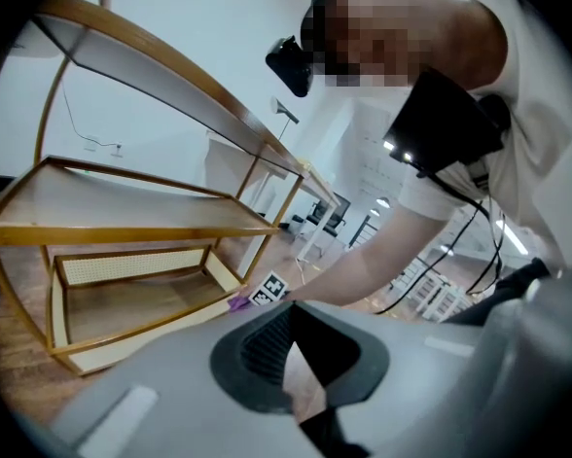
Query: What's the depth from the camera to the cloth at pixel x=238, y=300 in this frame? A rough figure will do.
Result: approximately 397 mm
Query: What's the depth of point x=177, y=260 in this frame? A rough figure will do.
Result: approximately 541 mm
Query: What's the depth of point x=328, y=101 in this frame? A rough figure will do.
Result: approximately 1637 mm
